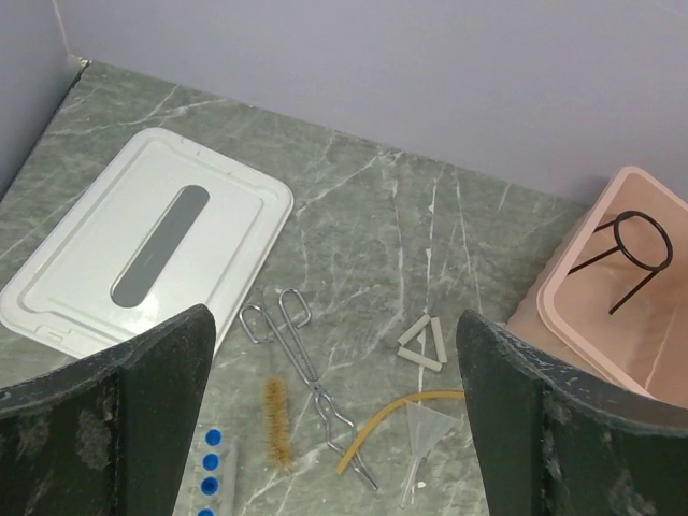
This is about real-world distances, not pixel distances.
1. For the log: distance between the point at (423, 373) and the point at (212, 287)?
~26 centimeters
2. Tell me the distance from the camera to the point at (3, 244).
~50 centimeters
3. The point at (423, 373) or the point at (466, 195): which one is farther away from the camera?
The point at (466, 195)
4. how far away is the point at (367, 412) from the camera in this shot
~51 centimeters
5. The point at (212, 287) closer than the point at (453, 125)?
Yes
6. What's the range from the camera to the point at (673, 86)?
~54 centimeters
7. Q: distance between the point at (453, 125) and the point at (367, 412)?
~40 centimeters
